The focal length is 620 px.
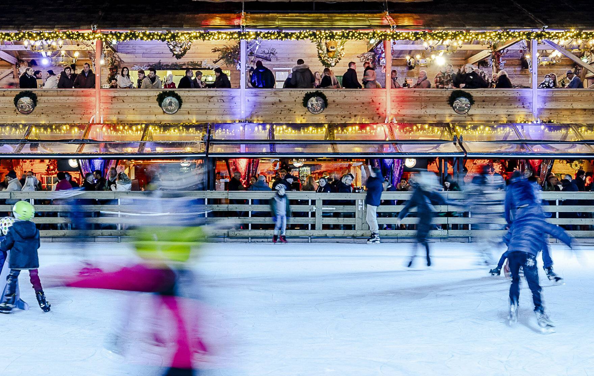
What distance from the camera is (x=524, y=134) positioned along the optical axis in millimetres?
16629

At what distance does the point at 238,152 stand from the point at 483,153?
619 cm

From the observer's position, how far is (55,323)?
586 cm

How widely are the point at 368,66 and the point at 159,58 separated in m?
6.53

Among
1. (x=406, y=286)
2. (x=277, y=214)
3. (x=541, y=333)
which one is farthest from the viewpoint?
(x=277, y=214)

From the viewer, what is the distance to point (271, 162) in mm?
17811

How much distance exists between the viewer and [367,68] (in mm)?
17562

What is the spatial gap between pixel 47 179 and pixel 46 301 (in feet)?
39.2

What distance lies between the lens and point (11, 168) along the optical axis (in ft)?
57.8

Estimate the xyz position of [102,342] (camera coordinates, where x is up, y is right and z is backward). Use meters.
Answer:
(-1.30, -1.63, -5.16)

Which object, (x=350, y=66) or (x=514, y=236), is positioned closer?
(x=514, y=236)

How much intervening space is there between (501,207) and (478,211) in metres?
0.34

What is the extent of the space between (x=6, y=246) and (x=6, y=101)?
41.4 feet

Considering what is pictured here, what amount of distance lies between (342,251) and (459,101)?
741cm

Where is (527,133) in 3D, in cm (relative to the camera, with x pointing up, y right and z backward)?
(147, 621, -1669)

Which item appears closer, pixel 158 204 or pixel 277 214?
pixel 158 204

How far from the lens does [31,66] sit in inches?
768

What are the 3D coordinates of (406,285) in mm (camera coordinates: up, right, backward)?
(-1264, 1419, -8021)

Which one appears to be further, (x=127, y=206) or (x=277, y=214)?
(x=277, y=214)

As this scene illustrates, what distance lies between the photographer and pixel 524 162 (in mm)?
16663

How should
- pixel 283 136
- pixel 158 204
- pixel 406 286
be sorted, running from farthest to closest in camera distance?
1. pixel 283 136
2. pixel 406 286
3. pixel 158 204

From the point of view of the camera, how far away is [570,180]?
14717 millimetres

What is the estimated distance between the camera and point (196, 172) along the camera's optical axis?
4.72 m
